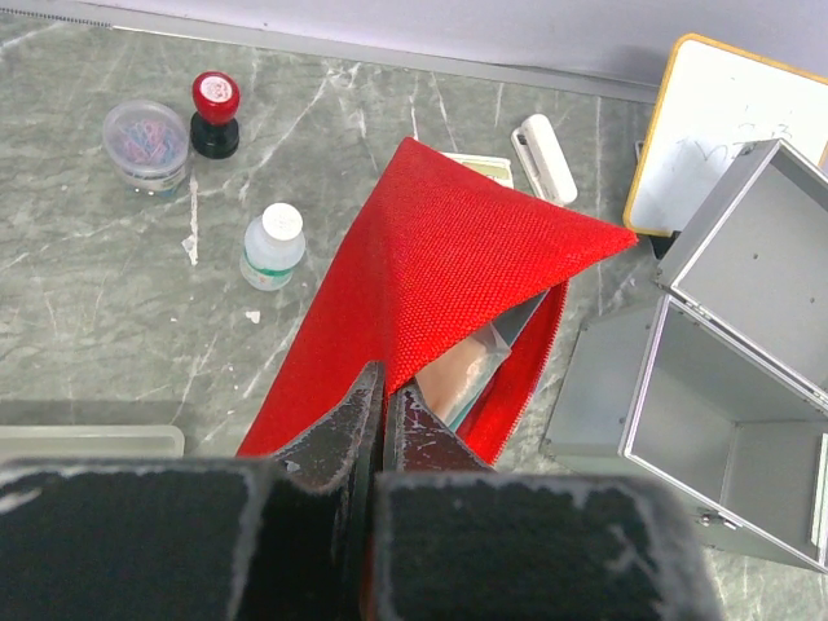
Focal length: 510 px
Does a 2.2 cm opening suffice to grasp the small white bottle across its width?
No

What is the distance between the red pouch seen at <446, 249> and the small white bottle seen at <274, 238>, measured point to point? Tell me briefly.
Around 23.5 cm.

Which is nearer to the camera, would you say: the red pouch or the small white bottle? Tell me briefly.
Looks like the red pouch.

